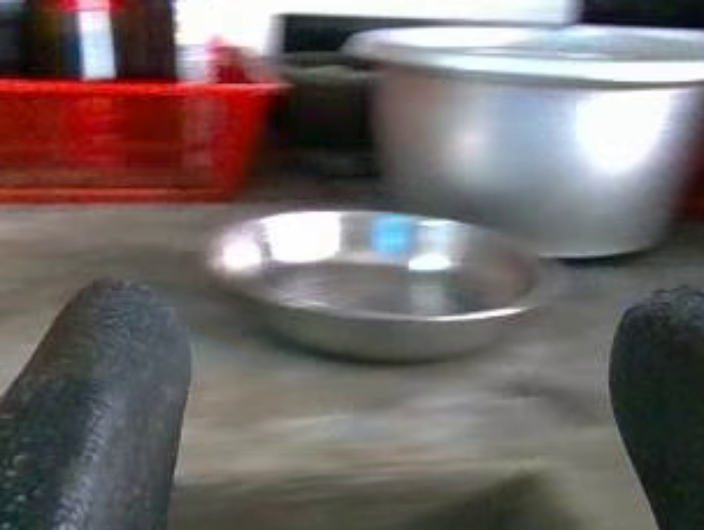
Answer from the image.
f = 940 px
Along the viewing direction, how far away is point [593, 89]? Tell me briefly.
Roughly 0.482 meters.
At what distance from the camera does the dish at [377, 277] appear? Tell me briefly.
Maybe 0.504 meters.
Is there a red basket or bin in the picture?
Yes, on the left at the back.
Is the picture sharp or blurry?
Blurry, especially in the background.
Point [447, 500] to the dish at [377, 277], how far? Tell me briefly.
Close to 0.178 meters.
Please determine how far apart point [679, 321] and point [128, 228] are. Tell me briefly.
Roughly 0.518 meters.
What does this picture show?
A shallow shiny metal dish sits on a worn grey-brown surface between two dark gripper fingers, with a large silver pot and a red basket behind it.
